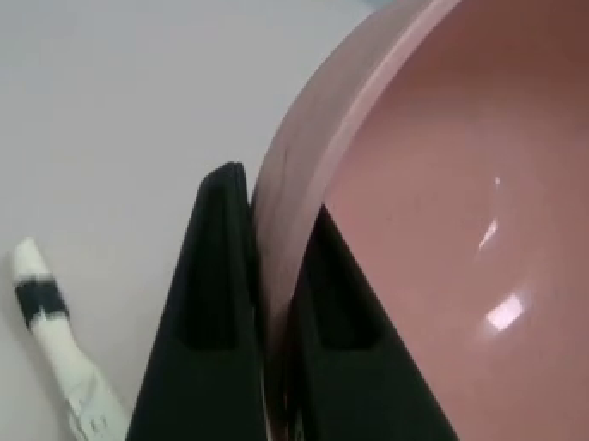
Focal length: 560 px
Q: Which sits further from the lens, the surface at (153, 184) or the surface at (449, 222)?
A: From the camera's viewpoint, the farther of the surface at (449, 222) and the surface at (153, 184) is the surface at (153, 184).
Q: Can you measure the surface at (153, 184) to the surface at (72, 436)?
A: The surface at (72, 436) lies at a distance from the surface at (153, 184) of about 19.0 cm.
Q: Distance of the surface at (335, 23) from camera < 45 cm?
A: No.
Q: At what distance from the camera does the surface at (91, 199) appear?
A: The camera is separated from the surface at (91, 199) by 37.1 cm.
Q: Give me the depth of the surface at (71, 218).
A: The distance between the lens and the surface at (71, 218) is 35.4 cm.
